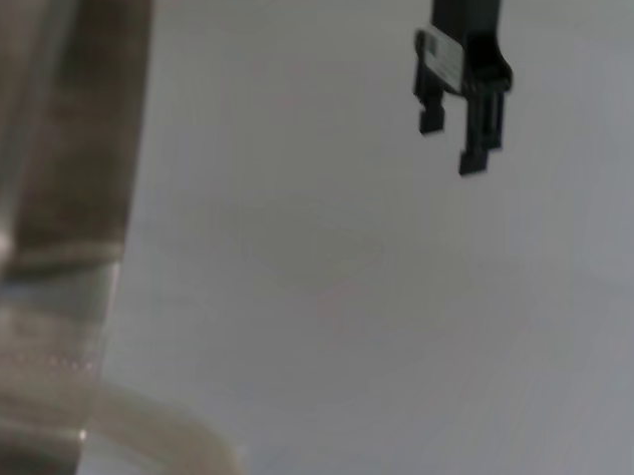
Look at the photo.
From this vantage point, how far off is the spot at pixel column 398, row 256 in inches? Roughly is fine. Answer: approx. 14 inches
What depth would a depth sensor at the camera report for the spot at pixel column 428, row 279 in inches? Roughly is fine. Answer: approx. 14 inches
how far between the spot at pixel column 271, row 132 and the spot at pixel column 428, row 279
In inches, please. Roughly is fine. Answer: approx. 5 inches
